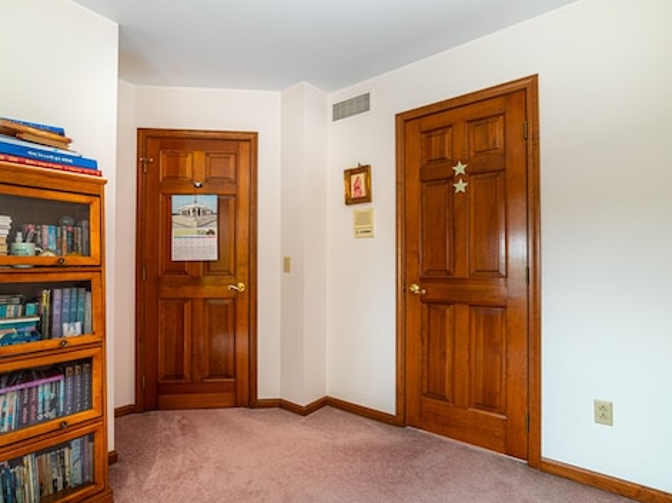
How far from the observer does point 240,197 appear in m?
2.93

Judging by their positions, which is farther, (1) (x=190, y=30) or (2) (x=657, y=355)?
(1) (x=190, y=30)

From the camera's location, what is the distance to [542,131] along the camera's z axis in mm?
2123

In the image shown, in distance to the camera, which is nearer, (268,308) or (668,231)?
(668,231)

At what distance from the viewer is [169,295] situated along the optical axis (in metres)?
2.79

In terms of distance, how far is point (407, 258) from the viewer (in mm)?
2605

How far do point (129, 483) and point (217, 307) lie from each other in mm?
1324

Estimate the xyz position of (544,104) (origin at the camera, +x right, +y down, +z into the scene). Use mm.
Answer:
(1150, -813, 2129)

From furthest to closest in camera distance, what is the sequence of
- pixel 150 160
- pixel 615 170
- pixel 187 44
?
pixel 150 160, pixel 187 44, pixel 615 170

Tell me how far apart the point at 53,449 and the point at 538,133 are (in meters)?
2.89

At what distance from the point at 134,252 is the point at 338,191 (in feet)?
5.47

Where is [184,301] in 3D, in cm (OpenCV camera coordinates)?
(-121, 40, 283)

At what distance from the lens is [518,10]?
210cm

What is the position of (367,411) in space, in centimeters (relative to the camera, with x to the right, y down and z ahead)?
(23, 121, 273)

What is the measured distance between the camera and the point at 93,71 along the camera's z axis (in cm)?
199

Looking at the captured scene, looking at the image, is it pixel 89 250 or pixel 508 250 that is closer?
pixel 89 250

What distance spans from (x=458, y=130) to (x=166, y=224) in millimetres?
2225

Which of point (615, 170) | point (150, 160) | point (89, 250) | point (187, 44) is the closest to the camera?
point (89, 250)

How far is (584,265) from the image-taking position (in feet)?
6.53

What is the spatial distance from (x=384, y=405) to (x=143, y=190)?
2444mm

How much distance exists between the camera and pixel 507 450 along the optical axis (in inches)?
84.7

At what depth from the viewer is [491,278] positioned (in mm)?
2250

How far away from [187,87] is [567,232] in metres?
2.83
